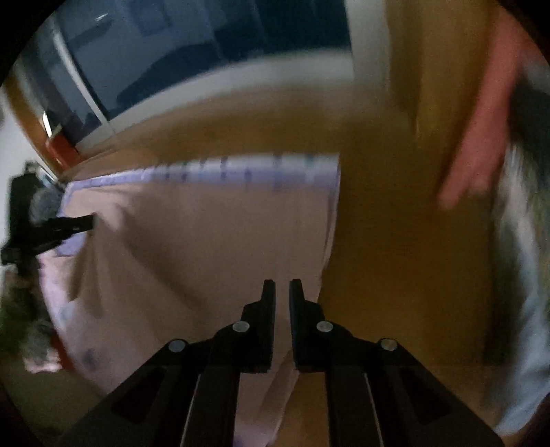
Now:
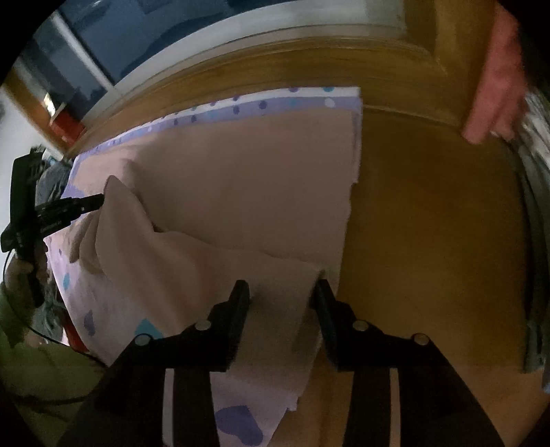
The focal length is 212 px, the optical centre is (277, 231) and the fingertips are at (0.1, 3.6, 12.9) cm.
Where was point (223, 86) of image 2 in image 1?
[213, 142]
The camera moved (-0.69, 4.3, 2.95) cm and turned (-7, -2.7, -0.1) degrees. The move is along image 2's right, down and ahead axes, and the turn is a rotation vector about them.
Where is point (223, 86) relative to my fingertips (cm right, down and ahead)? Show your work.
Match in image 1: (213, 142)
Lens distortion: too large to triangulate
Estimated depth ≈ 22.2 cm
Right of the camera ≈ -7.1 cm
Down from the camera ≈ -18.9 cm
Offset = (right, down, depth) - fingertips = (-7.1, -18.9, 22.2) - (0.1, 3.6, 12.9) = (-7.2, -22.5, 9.3) cm
Between the fingers? no
